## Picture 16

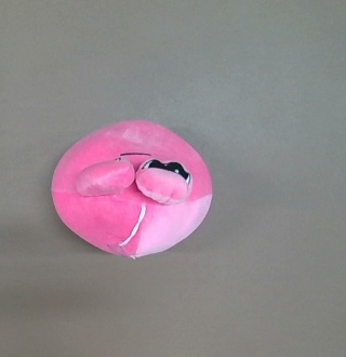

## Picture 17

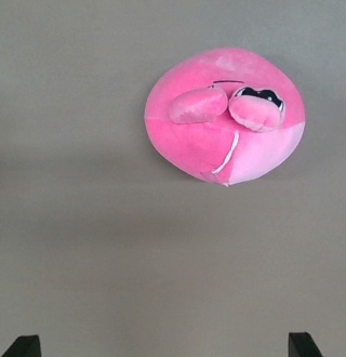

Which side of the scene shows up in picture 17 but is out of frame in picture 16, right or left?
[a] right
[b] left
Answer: [b] left
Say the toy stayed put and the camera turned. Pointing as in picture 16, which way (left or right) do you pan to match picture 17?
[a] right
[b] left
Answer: [b] left
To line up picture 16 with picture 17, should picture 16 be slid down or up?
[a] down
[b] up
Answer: [b] up
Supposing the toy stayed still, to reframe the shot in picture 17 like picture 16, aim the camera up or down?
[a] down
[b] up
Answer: [b] up
